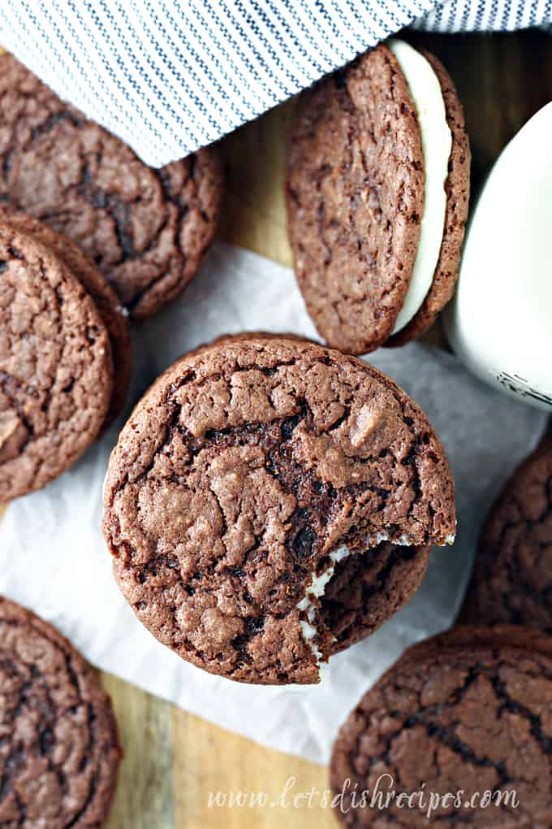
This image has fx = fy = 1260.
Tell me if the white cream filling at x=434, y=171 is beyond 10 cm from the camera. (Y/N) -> Y
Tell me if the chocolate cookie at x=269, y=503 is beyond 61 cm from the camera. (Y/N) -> N
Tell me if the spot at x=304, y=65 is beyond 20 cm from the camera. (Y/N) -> Y
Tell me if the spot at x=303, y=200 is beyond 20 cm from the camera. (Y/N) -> Y
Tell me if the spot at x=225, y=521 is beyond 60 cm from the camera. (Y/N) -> N
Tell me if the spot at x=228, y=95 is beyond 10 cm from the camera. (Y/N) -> Y
